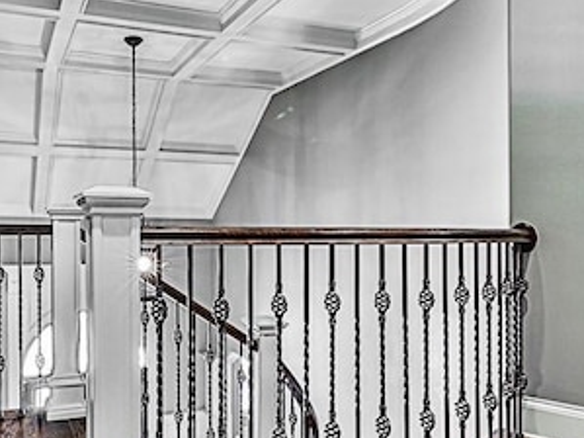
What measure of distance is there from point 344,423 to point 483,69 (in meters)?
3.15

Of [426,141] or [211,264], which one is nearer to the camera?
[426,141]

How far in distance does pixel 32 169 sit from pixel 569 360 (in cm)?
490

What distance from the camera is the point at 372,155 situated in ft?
18.3

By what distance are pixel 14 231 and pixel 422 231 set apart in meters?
1.95

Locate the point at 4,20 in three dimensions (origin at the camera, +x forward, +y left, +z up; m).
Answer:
(4.25, 1.97, 1.36)

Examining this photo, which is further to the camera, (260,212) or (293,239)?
(260,212)

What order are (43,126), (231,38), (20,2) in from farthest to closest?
(43,126) → (231,38) → (20,2)

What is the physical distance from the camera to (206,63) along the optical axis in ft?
17.3

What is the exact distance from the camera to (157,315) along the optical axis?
2013 millimetres

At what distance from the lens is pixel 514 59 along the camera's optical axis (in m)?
3.15

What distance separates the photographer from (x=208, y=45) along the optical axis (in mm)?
4852

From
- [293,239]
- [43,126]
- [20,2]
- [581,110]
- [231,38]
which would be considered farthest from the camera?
[43,126]

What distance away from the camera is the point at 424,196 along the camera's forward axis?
4.87 metres

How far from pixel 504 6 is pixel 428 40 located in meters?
0.87

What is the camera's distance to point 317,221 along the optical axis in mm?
6323

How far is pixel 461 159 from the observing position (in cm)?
444

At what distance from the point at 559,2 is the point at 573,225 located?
96 cm

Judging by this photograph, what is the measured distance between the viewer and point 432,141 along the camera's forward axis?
4758 millimetres

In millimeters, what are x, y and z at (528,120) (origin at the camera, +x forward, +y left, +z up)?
(3077, -1030, 447)

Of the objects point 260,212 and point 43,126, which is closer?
point 43,126

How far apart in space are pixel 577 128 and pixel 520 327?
34.2 inches

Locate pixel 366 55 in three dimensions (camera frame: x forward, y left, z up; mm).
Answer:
(5664, -608, 1395)
